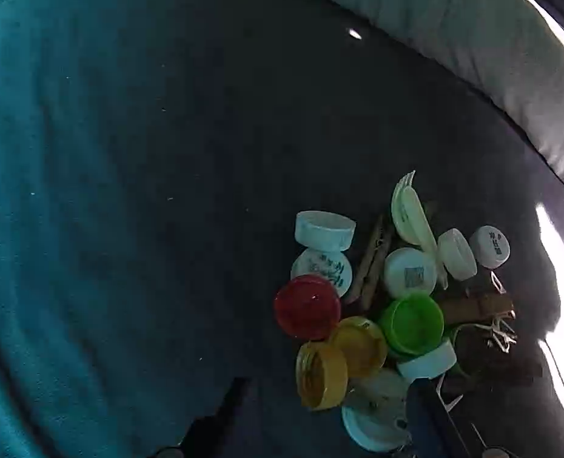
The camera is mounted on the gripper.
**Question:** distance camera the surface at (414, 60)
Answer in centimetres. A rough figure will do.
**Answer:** approximately 30 centimetres

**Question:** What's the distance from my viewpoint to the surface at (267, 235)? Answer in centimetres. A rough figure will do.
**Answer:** approximately 19 centimetres

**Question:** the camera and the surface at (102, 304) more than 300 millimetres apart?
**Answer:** no

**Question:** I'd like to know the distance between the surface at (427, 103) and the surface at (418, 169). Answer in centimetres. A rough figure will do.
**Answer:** approximately 8 centimetres

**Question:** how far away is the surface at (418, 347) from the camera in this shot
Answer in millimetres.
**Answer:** approximately 141 millimetres

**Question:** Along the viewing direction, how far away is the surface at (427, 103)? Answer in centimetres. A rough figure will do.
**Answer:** approximately 27 centimetres

